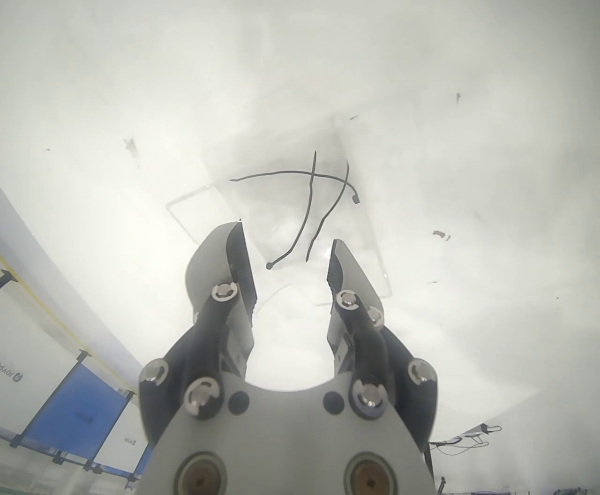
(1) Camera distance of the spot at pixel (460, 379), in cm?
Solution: 24.3 cm.
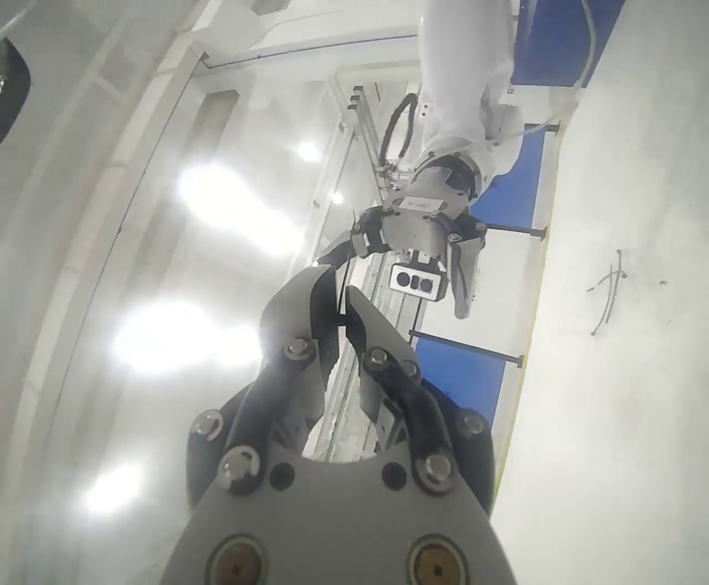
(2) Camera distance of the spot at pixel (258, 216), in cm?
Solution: 434.5 cm.
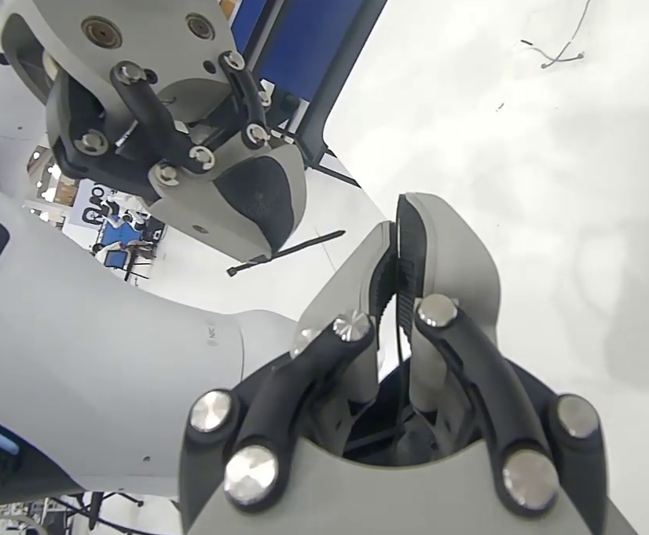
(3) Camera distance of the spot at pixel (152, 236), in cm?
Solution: 474.5 cm.
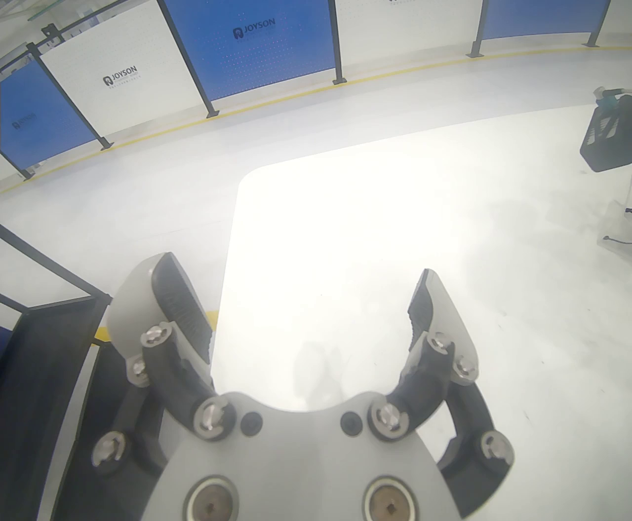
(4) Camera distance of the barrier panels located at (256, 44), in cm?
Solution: 218.7 cm.
